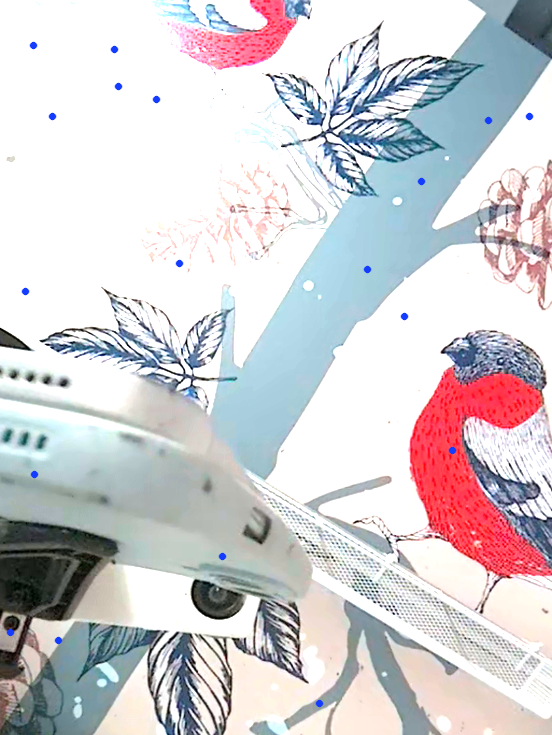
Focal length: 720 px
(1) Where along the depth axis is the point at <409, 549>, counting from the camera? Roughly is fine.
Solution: It's 822mm away.
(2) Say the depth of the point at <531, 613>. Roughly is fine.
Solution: Around 817mm.
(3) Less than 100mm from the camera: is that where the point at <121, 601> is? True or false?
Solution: False.
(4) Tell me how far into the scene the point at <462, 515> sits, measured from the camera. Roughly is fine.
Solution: About 832mm from the camera.
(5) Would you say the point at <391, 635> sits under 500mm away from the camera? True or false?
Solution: False.
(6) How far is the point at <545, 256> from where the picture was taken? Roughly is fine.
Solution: The depth is 886mm.
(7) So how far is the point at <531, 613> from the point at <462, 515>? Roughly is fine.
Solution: Best guess: 141mm.
